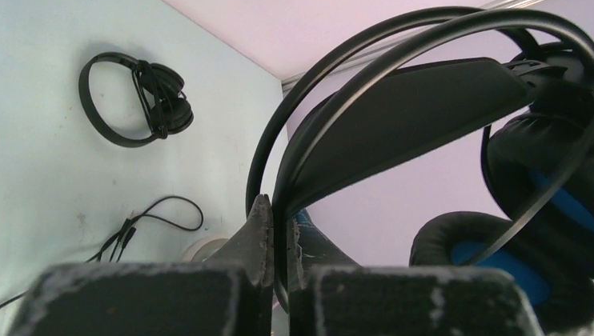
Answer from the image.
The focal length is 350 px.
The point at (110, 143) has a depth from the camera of 509 millimeters.
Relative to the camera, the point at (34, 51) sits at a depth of 436 millimeters.
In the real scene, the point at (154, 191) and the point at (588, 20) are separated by 953 millimeters, point to point.
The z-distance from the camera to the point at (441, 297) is 33 millimeters.
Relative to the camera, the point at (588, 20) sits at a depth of 746 millimeters.
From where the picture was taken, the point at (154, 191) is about 563 millimeters away.
